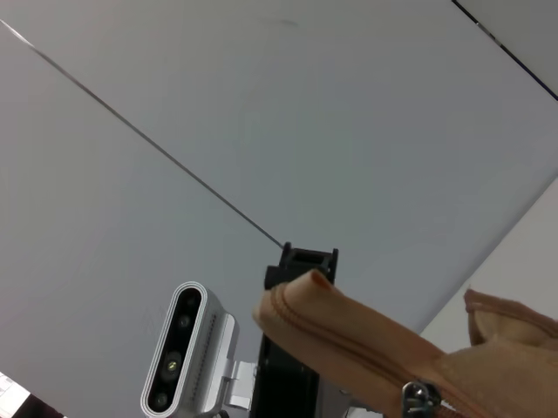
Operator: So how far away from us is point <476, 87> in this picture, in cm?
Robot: about 72.3 cm
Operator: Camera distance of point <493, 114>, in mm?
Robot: about 729 mm
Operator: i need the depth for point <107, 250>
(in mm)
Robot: about 715 mm
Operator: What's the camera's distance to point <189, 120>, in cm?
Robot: about 70.2 cm
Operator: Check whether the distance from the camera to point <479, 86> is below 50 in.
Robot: yes
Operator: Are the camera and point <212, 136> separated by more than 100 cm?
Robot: no
